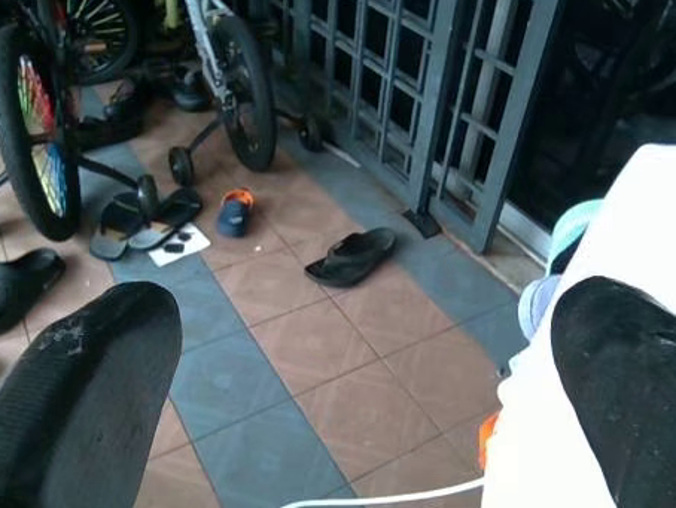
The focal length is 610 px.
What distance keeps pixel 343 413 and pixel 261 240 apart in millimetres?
473

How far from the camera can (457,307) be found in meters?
1.260

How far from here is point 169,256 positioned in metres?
1.302

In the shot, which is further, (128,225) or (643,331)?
(128,225)

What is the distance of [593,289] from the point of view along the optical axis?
0.098m

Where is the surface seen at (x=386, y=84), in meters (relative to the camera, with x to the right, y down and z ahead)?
(0.111, -0.387, 1.401)

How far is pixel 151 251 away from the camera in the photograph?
1.314m

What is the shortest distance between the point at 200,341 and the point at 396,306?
401mm

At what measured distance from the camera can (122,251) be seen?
50.86 inches

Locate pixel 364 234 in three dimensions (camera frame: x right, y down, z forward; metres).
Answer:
(0.058, -0.043, 1.342)

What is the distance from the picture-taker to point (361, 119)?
1525 millimetres

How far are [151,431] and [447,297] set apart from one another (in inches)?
47.92

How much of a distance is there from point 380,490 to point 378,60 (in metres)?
0.939

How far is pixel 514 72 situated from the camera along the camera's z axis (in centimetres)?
113.7

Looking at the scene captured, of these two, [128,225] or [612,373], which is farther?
[128,225]

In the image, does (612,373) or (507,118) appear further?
(507,118)

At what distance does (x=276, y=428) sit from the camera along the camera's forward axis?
1.024 m
